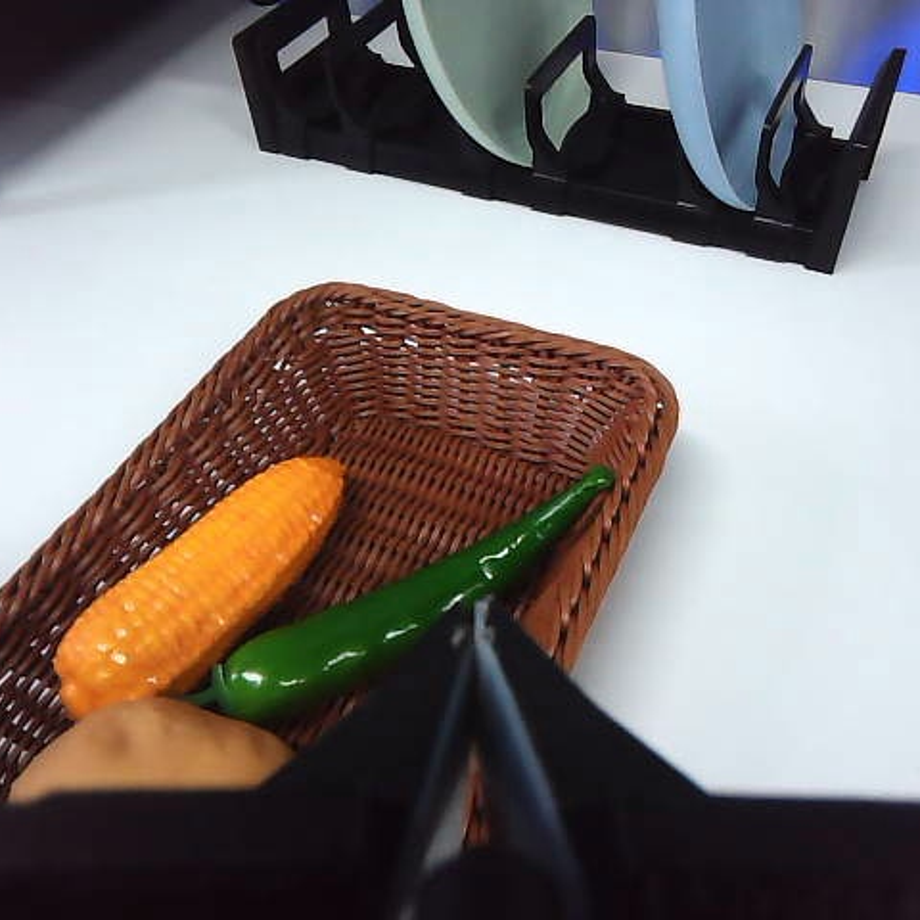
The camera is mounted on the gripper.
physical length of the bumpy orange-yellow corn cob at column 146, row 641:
5 in
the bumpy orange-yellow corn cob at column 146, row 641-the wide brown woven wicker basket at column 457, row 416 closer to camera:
The bumpy orange-yellow corn cob
